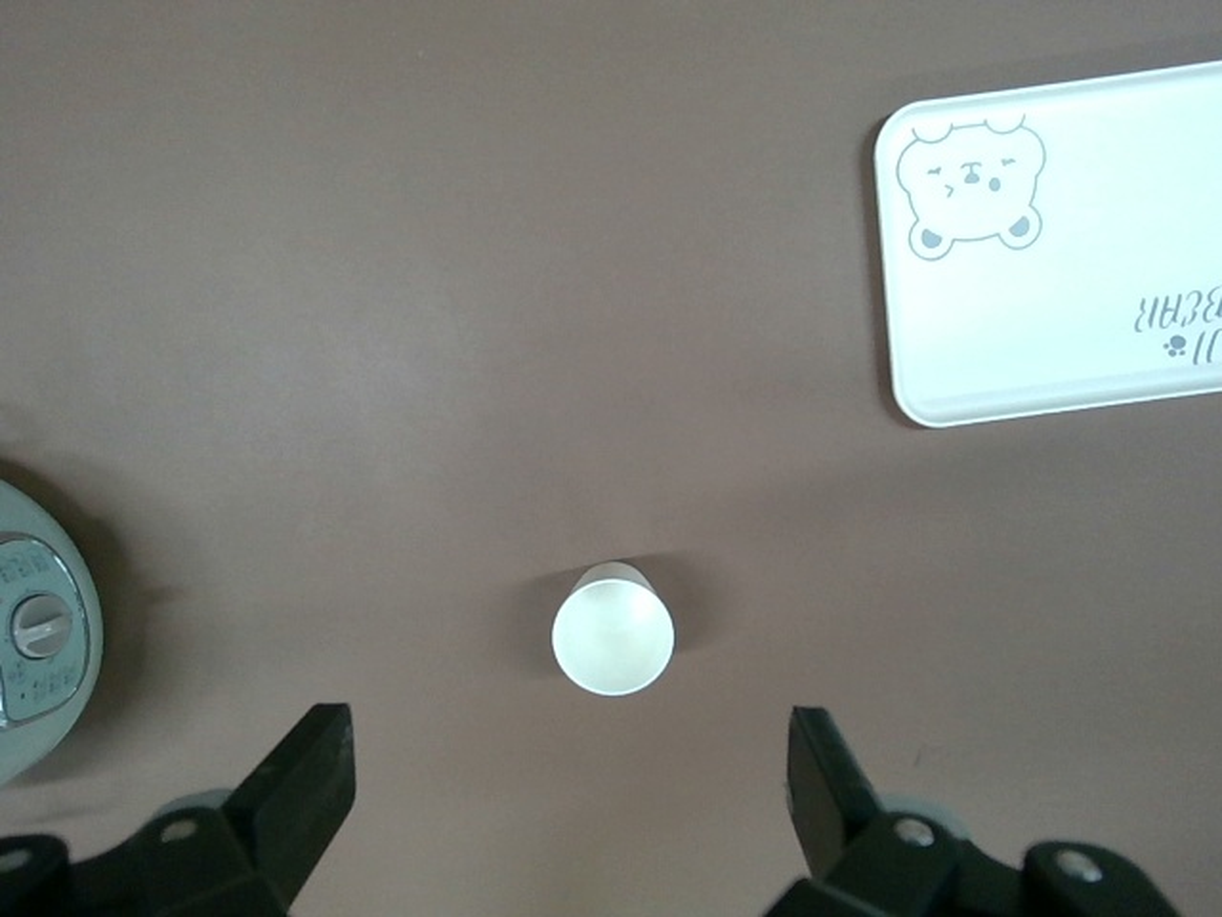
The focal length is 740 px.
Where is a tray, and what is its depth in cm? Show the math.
Location: (1051, 214)
Edges: (1040, 88), (1080, 407)
Span in pixels = sqrt((1080 - 1040)^2 + (407 - 88)^2) = 321 px
True span ≈ 22.1 cm
Depth = focal length * true span / span in pixels = 740 * 22.1 / 321 = 50.9 cm
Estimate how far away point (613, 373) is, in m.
0.530
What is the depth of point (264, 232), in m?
0.516
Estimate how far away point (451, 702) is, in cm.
56.5
